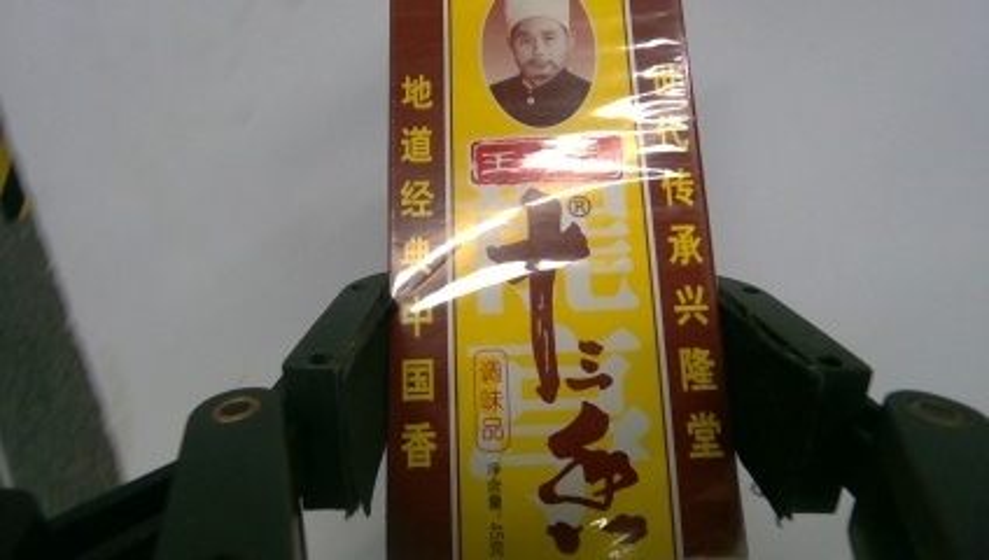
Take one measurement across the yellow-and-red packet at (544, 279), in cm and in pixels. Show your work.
Actual span ~ 5.2 cm
Opposite edges: (393, 279), (714, 279)
Apparent span = 714 - 393 = 321 px
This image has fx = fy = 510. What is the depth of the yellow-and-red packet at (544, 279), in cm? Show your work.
Distance = focal length * actual span / apparent span = 510 * 5.2 / 321 = 8.3 cm
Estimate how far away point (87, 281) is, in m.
0.175
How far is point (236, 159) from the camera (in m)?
0.184
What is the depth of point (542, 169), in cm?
8.5
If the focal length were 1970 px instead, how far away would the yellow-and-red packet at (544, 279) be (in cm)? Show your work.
Distance = focal length * actual span / apparent span = 1970 * 5.2 / 321 = 31.9 cm
